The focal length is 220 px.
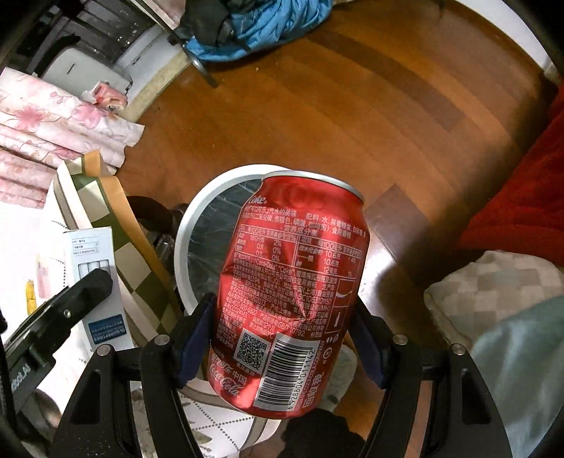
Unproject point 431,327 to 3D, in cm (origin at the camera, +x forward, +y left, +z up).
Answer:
(39.1, -35.9, -20.9)

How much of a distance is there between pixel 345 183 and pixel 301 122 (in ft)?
1.786

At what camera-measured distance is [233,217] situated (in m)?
0.350

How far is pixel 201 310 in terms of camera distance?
0.297 ft

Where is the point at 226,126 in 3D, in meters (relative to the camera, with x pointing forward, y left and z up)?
(0.613, 0.170, 0.361)

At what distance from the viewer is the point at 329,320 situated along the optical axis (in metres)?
0.074

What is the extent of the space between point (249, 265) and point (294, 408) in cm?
6.4

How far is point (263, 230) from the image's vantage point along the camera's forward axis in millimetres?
79

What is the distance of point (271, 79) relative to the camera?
22.75 inches

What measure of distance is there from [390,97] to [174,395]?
689 millimetres

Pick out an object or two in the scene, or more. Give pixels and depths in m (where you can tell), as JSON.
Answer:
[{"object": "dented red cola can", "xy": [292, 282], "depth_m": 0.073}, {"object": "carton", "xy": [107, 314]}]

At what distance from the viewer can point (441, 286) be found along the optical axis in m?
0.222

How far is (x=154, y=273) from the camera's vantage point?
1.268 ft

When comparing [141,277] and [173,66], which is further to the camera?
[173,66]

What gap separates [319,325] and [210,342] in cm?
5.3

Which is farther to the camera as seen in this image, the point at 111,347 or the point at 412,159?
the point at 412,159

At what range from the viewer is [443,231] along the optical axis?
0.399 meters

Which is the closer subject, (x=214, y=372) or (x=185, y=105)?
(x=214, y=372)
